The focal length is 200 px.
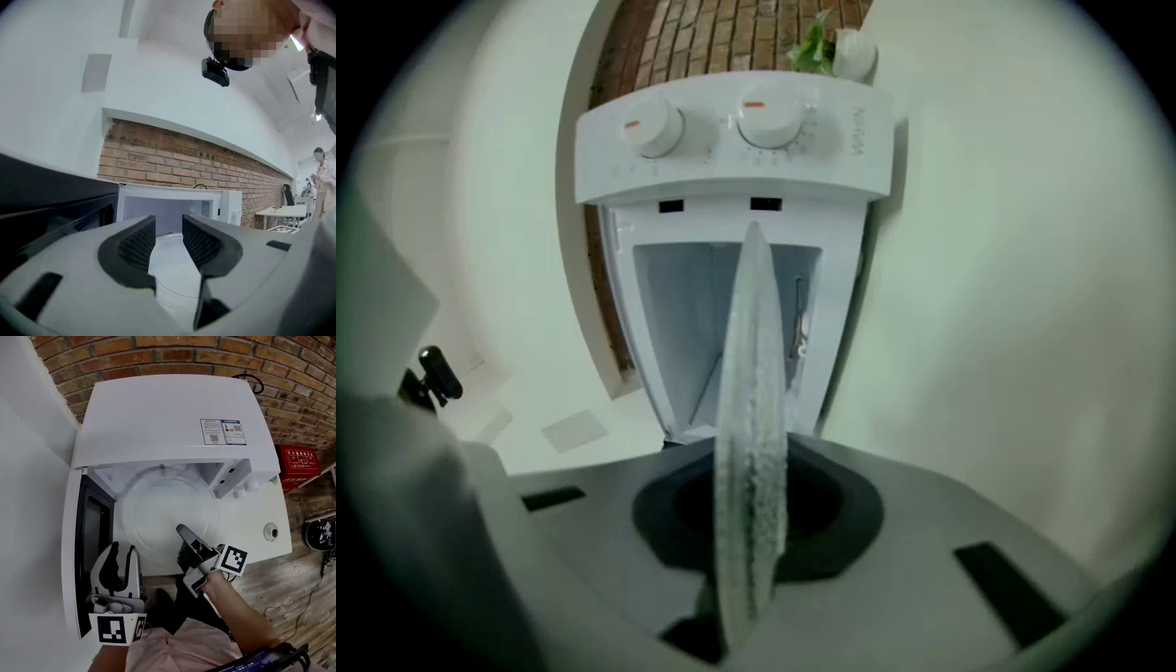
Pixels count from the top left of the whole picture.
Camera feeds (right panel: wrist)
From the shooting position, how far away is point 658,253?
0.200 metres

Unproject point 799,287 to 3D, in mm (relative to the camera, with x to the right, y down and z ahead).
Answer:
(66, -80, 338)

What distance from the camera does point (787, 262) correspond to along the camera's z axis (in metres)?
0.382

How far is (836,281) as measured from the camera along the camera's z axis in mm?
163

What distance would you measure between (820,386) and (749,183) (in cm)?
21.3

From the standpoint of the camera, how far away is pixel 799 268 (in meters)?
0.354

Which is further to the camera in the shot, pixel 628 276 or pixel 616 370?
pixel 616 370

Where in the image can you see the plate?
(752, 394)

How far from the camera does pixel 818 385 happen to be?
0.735ft

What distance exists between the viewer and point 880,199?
0.134 metres

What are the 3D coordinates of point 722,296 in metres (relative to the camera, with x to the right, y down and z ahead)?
(-0.083, -0.083, 0.423)

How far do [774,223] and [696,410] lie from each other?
32.2 centimetres

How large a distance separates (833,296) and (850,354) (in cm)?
7.5

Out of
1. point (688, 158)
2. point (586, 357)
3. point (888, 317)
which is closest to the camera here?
point (688, 158)

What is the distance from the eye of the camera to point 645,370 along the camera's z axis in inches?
8.90

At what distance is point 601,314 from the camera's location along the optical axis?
0.564 metres

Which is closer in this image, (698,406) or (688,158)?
(688,158)

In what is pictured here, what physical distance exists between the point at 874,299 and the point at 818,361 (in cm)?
8.6
